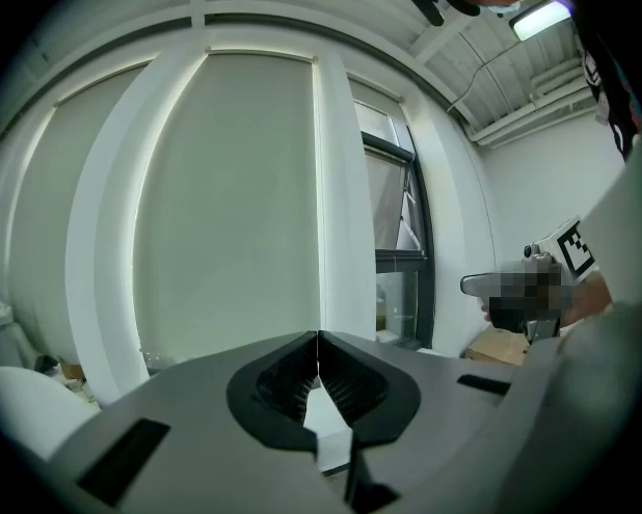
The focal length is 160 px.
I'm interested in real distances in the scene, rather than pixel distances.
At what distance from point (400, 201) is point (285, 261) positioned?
1124 millimetres

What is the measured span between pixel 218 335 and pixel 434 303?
138.4 cm

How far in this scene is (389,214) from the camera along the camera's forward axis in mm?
1171

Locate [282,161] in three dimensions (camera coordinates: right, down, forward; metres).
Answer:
(-0.173, -0.430, 0.629)

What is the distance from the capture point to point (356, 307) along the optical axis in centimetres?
48.8

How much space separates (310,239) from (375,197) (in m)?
0.76

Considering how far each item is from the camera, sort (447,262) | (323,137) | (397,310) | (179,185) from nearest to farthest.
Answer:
(179,185), (323,137), (447,262), (397,310)

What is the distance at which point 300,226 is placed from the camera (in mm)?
648

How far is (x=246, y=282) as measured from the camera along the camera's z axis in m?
0.57

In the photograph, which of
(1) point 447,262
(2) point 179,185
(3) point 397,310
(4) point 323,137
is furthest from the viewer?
(3) point 397,310

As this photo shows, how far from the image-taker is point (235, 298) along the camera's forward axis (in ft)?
1.80

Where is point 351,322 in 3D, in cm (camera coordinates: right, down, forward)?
(10.1, 21.6, 49.1)

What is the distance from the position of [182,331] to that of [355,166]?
0.92 metres

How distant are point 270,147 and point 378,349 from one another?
81.1 centimetres

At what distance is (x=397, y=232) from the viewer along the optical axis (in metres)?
1.19

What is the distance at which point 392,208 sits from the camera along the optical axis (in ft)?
3.88

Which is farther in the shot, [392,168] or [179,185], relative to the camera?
[392,168]

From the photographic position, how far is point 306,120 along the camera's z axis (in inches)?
26.80

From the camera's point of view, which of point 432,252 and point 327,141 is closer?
point 327,141

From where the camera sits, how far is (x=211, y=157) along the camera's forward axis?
1.706 ft

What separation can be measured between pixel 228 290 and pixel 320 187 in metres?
0.57

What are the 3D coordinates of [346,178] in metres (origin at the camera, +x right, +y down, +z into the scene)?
(0.088, -0.271, 0.501)

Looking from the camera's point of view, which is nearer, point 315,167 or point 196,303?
point 196,303
